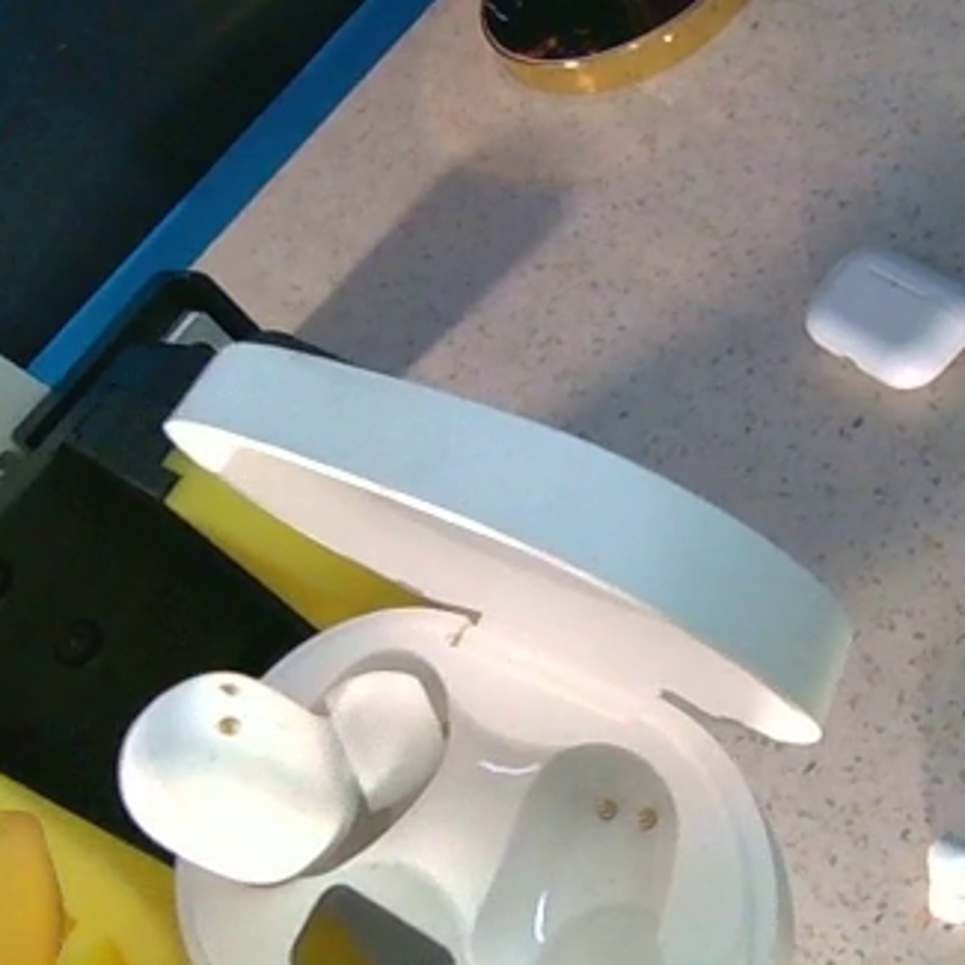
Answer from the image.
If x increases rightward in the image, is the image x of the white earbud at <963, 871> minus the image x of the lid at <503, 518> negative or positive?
Positive
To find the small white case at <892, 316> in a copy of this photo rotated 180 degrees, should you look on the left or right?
Left
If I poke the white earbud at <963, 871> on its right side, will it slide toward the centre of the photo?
Yes
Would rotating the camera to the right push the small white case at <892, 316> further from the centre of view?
No
